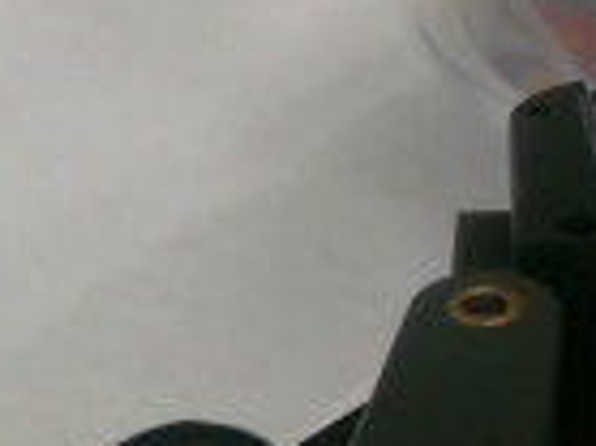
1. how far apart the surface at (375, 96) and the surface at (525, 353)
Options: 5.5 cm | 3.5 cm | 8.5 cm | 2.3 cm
8.5 cm
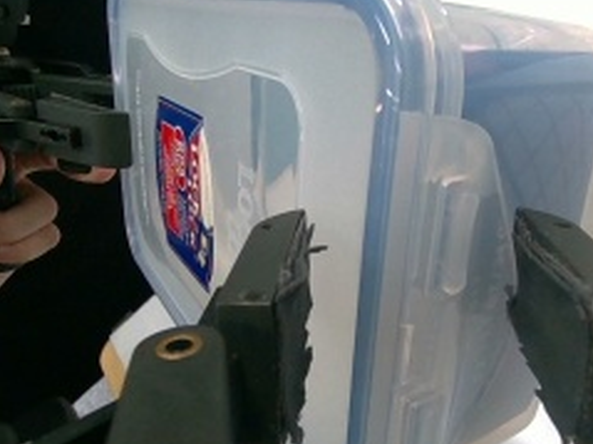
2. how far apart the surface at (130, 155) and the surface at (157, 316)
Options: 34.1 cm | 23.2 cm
34.1 cm
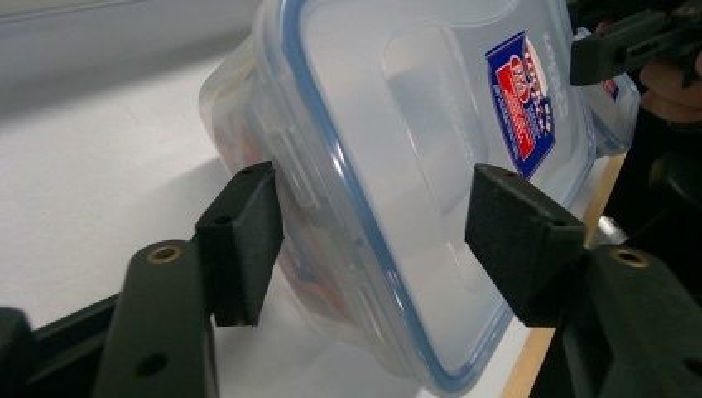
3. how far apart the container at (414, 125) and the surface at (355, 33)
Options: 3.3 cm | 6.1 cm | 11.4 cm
3.3 cm
